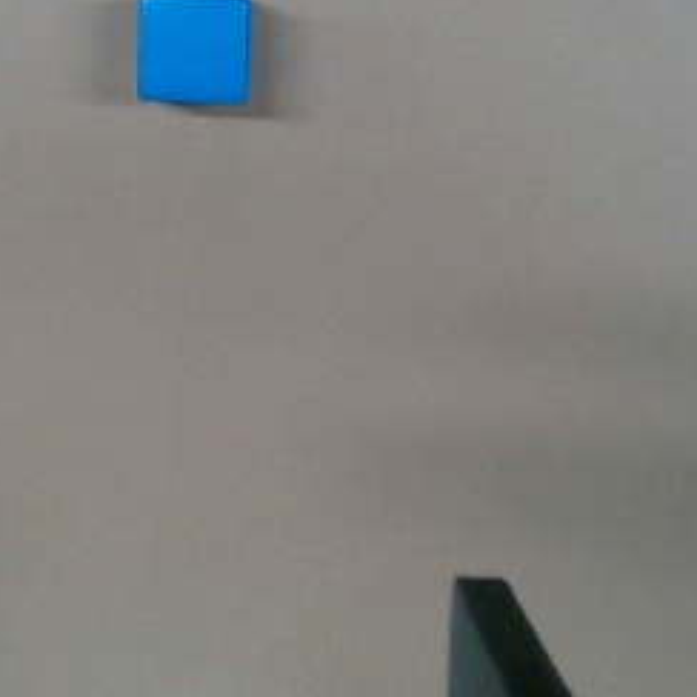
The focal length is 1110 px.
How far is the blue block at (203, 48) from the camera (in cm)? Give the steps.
Actual span ≈ 4.9 cm
Endpoints: (141, 46), (249, 51)
Span in pixels = √((249 − 141)² + (51 − 46)²) = 108 px
Depth = focal length × actual span / span in pixels = 1110 × 4.9 / 108 = 50.4 cm
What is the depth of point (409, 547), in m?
0.59
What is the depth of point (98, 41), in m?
0.55
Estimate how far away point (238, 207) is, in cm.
56.2
